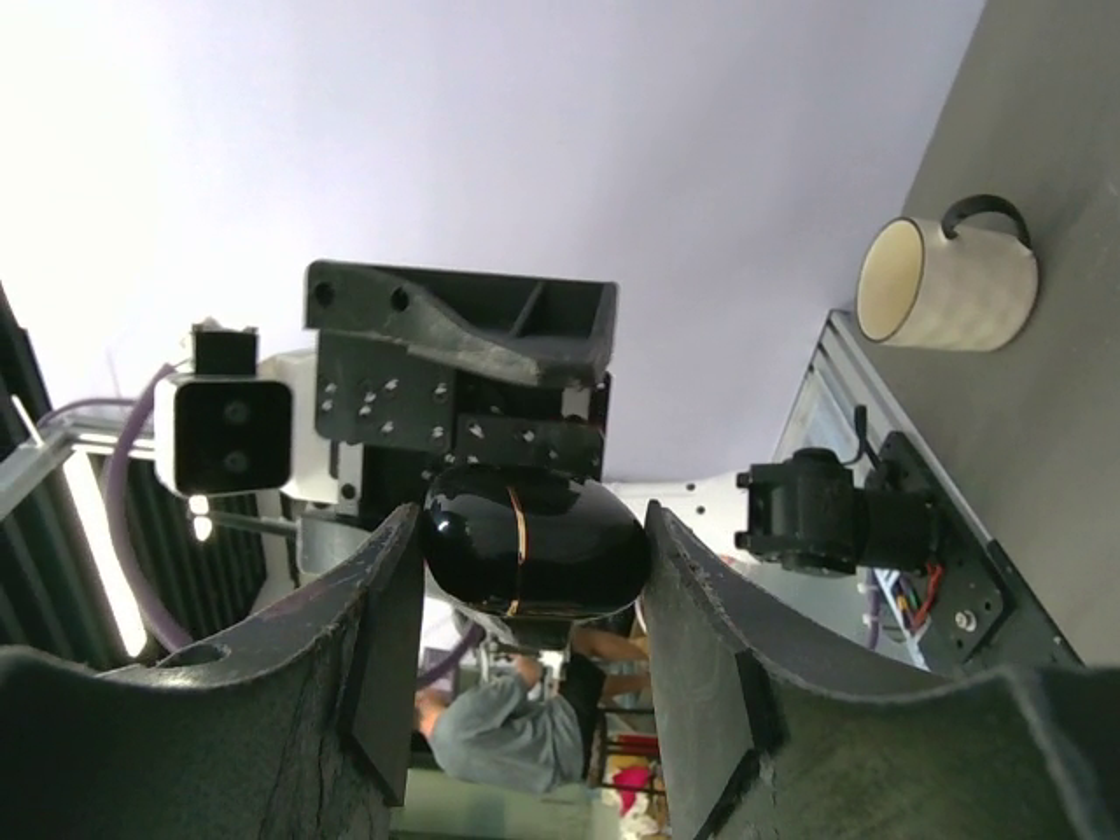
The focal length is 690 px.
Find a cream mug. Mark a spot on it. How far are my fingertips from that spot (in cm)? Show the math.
Where the fingertips would meet: at (542, 518), depth ≈ 14.9 cm
Cream mug: at (942, 284), depth ≈ 44.3 cm
Forward = object depth - fingertip depth = 44.3 - 14.9 = 29.4 cm
Right of the fingertips ≈ 25.3 cm
Down from the fingertips ≈ -11.2 cm
Straight-line distance = sqrt(forward^2 + right^2 + down^2) = sqrt(29.4^2 + 25.3^2 + (-11.2)^2) = 40.4 cm
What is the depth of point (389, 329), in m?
0.204
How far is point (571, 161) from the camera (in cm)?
67.3
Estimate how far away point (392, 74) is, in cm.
62.6
